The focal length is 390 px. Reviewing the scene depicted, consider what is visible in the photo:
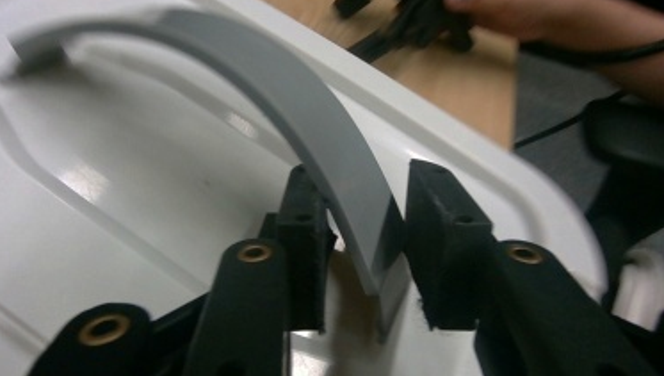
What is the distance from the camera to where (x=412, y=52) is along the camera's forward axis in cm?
41.0

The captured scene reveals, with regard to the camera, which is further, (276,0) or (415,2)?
(276,0)

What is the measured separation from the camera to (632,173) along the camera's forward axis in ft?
1.20

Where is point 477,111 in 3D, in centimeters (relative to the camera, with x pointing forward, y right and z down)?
(37.4, 14.2, -7.5)

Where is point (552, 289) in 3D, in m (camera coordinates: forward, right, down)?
(0.065, 0.037, 0.017)

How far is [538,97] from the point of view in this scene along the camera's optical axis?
1.40m

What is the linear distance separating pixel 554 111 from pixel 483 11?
120.6cm

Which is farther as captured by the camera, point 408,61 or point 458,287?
point 408,61

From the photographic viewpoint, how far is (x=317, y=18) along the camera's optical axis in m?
0.42

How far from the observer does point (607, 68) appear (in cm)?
37.9

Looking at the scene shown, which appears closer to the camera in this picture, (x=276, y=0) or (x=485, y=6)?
(x=485, y=6)

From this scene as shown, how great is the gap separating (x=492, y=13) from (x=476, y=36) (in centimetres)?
8.7

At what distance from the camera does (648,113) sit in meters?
0.39

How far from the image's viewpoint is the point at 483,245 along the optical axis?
8.1 centimetres

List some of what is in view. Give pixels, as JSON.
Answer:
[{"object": "grey handle", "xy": [310, 127]}]

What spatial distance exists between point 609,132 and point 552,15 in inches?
4.88

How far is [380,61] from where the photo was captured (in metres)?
0.39

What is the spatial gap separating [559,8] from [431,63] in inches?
4.88
